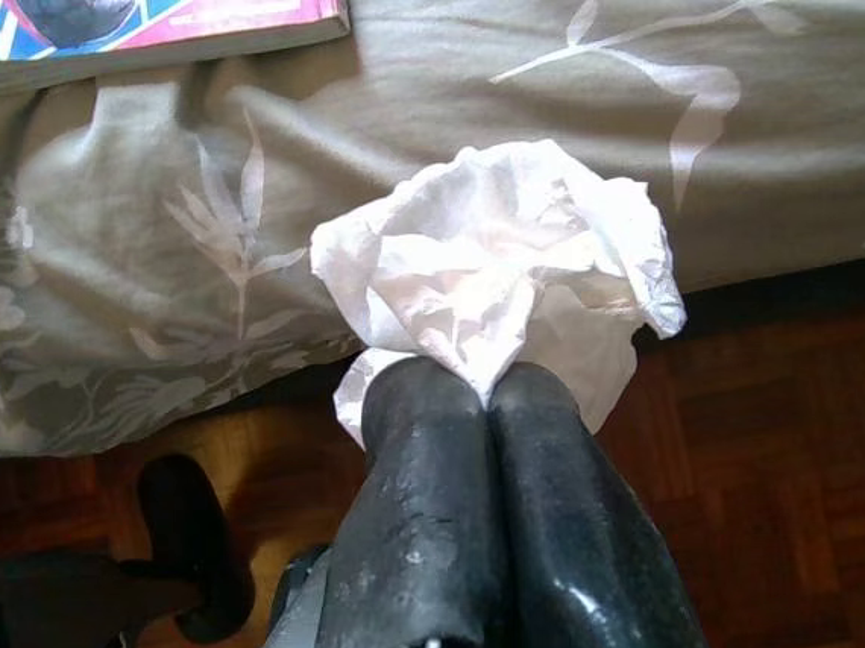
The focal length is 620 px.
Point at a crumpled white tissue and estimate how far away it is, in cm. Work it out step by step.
Position in the image: (496, 264)
Edges: (347, 322), (670, 262)
Size in pixels = sqrt((670 - 347)**2 + (322 - 262)**2) = 329 px
True size ~ 5.8 cm
Distance from the camera = focal length * true size / size in pixels = 620 * 5.8 / 329 = 10.9 cm
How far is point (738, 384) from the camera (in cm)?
67.6
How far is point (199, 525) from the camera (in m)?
0.648
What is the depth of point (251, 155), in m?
0.250
